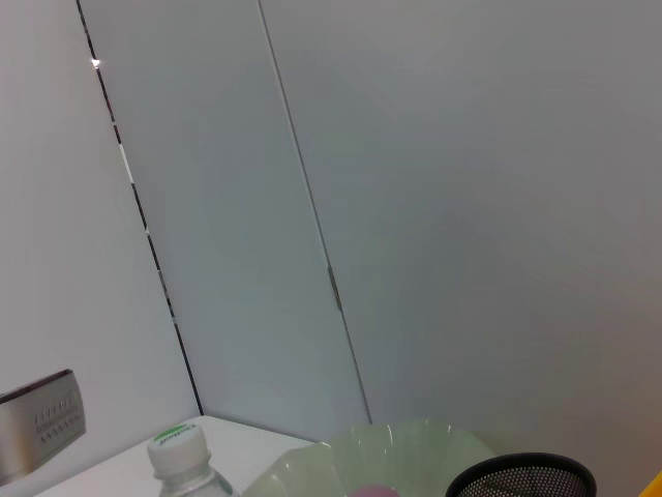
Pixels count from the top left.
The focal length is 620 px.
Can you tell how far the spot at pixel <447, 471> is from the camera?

About 53.7cm.

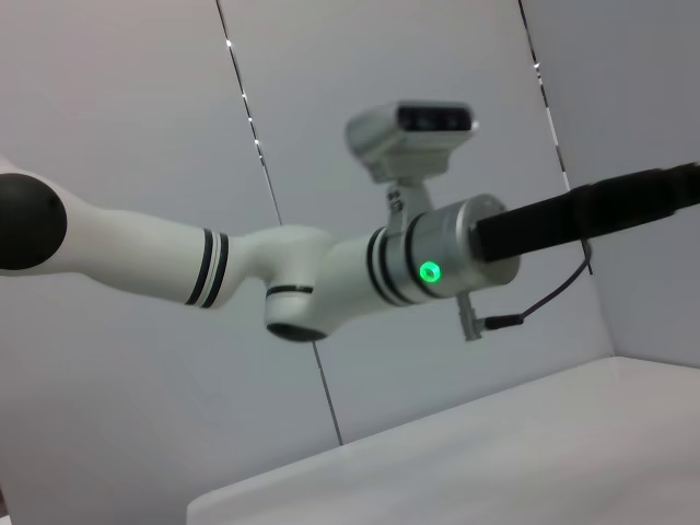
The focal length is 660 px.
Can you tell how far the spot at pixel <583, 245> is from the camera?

About 93.9cm.

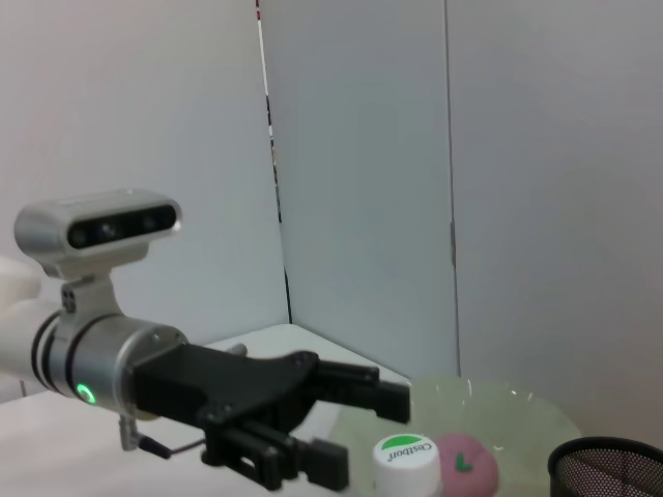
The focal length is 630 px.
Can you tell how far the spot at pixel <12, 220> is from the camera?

About 80.8cm.

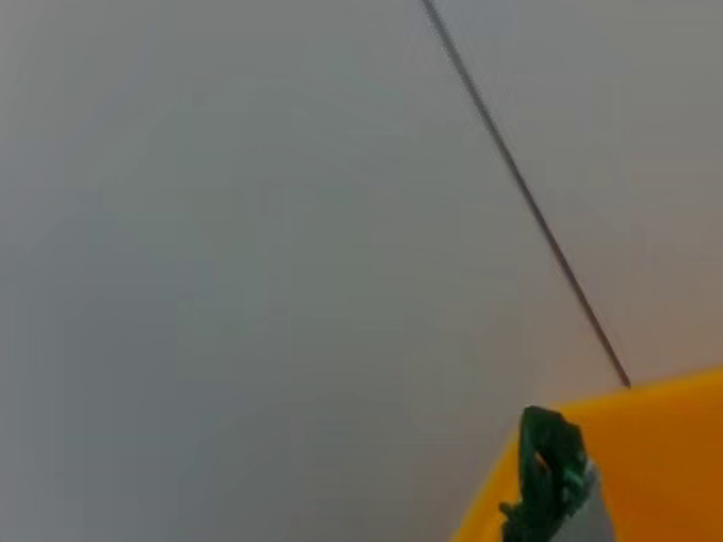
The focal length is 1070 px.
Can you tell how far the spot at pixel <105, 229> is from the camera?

About 48.8cm.

